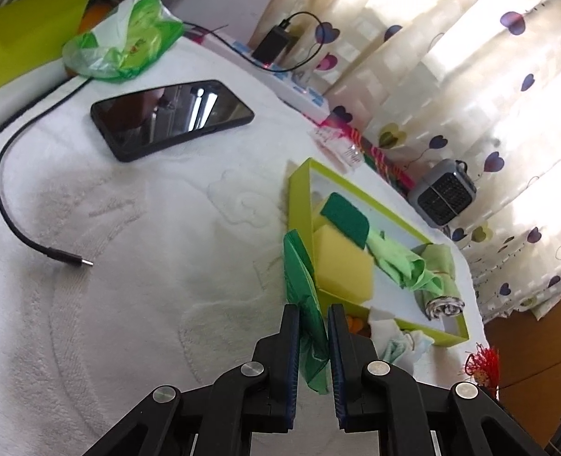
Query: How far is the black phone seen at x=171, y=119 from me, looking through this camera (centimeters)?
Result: 22.7 centimeters
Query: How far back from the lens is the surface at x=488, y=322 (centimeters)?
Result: 91.8 centimeters
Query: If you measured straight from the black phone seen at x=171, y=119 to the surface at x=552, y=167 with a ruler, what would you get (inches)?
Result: 31.3 inches
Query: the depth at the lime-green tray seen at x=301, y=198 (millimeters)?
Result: 256 millimeters
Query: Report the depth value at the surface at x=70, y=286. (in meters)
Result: 0.126 meters
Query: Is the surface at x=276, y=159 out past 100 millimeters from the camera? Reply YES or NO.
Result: YES
